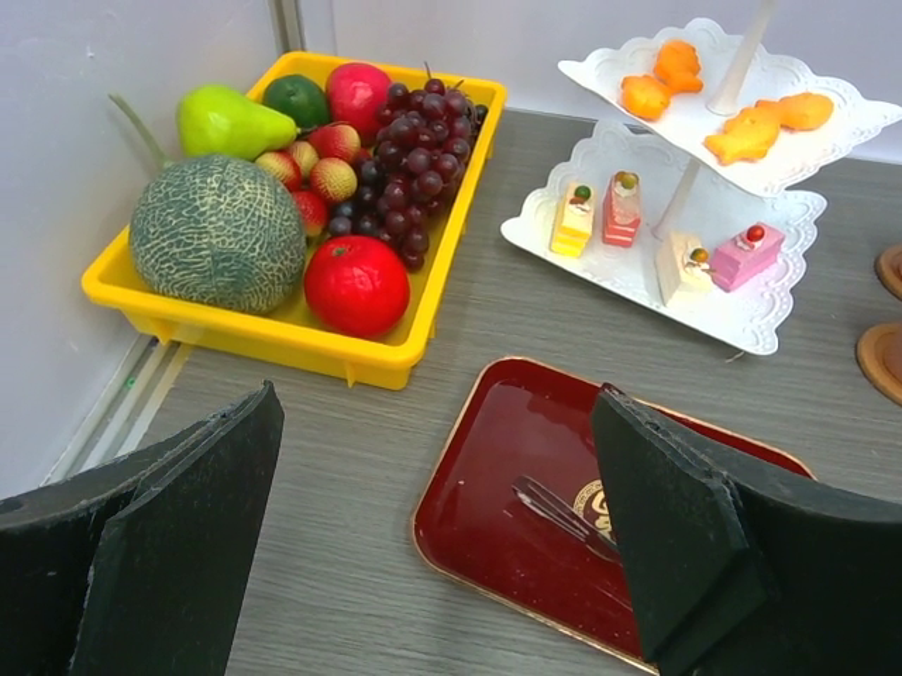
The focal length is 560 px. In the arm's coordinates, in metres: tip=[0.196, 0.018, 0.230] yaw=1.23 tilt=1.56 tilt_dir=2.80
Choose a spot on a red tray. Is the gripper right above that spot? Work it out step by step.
Red tray: pixel (524, 416)
Where the gripper would land: (425, 613)
Gap right in the image ≈ 0.069 m
Gap up in the image ≈ 0.133 m
Image right, in the arm's axes = (cos(yaw), sin(yaw)) = (cos(1.23), sin(1.23)) = (0.334, 0.942)
Image up, in the arm's axes = (-sin(yaw), cos(yaw)) = (-0.942, 0.334)
Move = gap right * image right + gap up * image up = 0.069 * (0.334, 0.942) + 0.133 * (-0.942, 0.334) = (-0.102, 0.109) m
New position = tip + move = (0.196, 0.018) + (-0.102, 0.109) = (0.094, 0.127) m
Distance to move = sqrt((-0.102)^2 + 0.109^2) = 0.149 m
Lined up (within 0.02 m)? 0.149 >= 0.02, so no
